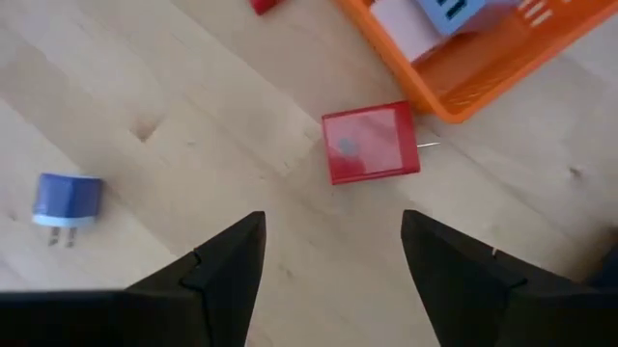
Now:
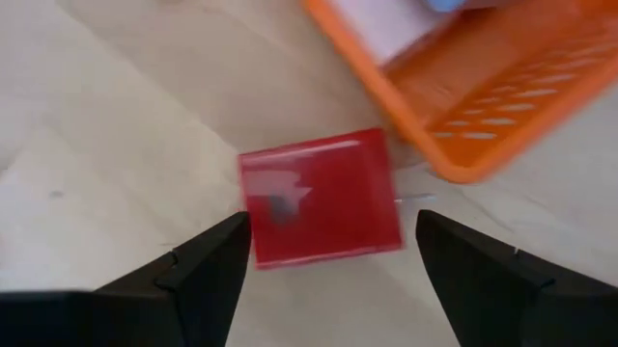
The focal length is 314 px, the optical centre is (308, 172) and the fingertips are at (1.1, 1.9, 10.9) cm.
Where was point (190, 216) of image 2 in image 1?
[280, 158]
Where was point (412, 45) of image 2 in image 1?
[427, 52]
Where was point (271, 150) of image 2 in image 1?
[341, 114]
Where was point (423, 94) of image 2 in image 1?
[436, 81]
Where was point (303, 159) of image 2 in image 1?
[360, 119]
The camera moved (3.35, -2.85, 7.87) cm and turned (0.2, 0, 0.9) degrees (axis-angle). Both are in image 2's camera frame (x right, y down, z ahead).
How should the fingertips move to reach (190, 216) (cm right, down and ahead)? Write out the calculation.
In image 1: (280, 158)
Lens distortion: small
With the camera's turn undone = (280, 158) rotated by (-0.2, 0, -0.9) degrees = (280, 160)
Shift in x = 280 − 190 = 90 px
Pixels from centre = 280 − 308 = -28 px
Depth = (focal length × move right − pixels from centre × move ahead) ÷ shift = (314 × 3.35 − (-28) × 7.87) ÷ 90 = (1051.9 − (-220.36)) ÷ 90 = 1272.26 ÷ 90 = 14.1 cm
Right of the camera = (x − centre x) × depth ÷ focal length = (190 − 308) × 14.1 ÷ 314 = -5.3 cm
Down from the camera = (y − centre y) × depth ÷ focal length = (216 − 172) × 14.1 ÷ 314 = 2.0 cm
Offset = (right, down, depth) − fingertips = (-5.3, 2.0, 14.1) − (1.1, 1.9, 10.9) = (-6.4, 0.1, 3.2) cm
Would closing now pinch that exact spot? no
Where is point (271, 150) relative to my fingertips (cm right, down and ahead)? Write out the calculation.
In image 1: (341, 114)
Lens distortion: small
With the camera's turn undone = (341, 114) rotated by (-0.2, 0, -0.9) degrees = (340, 115)
Shift in x = 340 − 271 = 69 px
Pixels from centre = 340 − 308 = 32 px
Depth = (focal length × move right − pixels from centre × move ahead) ÷ shift = (314 × 3.35 − 32 × 7.87) ÷ 69 = (1051.9 − 251.84) ÷ 69 = 800.06 ÷ 69 = 11.6 cm
Right of the camera = (x − centre x) × depth ÷ focal length = (271 − 308) × 11.6 ÷ 314 = -1.4 cm
Down from the camera = (y − centre y) × depth ÷ focal length = (150 − 172) × 11.6 ÷ 314 = -0.8 cm
Offset = (right, down, depth) − fingertips = (-1.4, -0.8, 11.6) − (1.1, 1.9, 10.9) = (-2.5, -2.7, 0.7) cm
Would closing now pinch that exact spot? no
